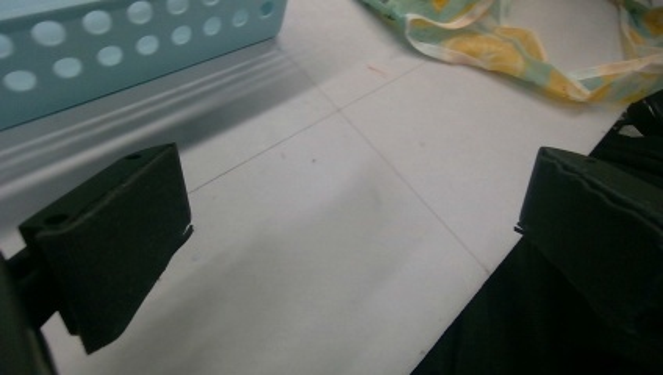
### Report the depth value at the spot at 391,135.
18.0 centimetres

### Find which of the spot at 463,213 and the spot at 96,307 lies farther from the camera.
The spot at 463,213

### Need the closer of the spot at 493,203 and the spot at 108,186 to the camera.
The spot at 108,186

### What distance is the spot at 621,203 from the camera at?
6.2 centimetres

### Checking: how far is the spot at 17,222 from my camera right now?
11.8 centimetres

